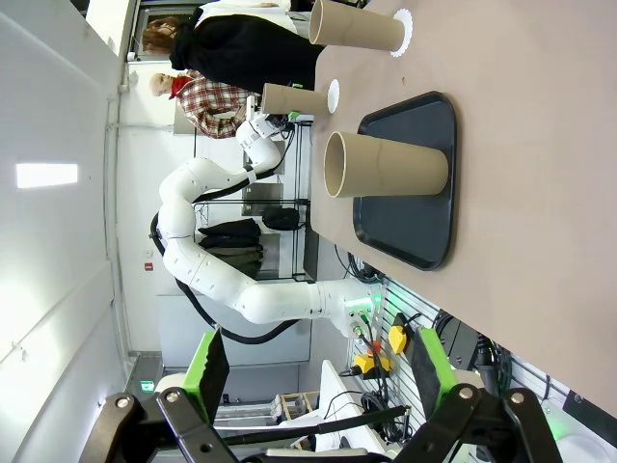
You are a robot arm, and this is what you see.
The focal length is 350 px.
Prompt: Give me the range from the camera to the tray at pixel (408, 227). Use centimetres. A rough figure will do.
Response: 56 cm or so.

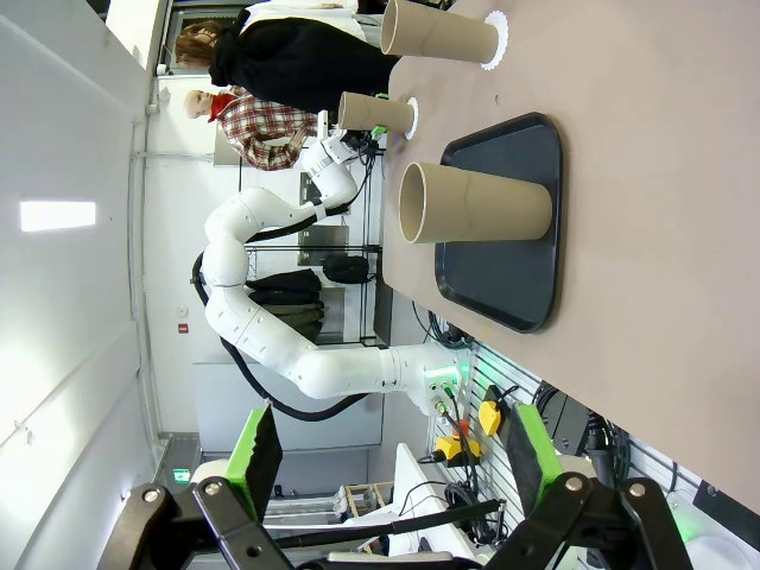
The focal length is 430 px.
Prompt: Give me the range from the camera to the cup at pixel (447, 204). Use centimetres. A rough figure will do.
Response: 41 cm or so.

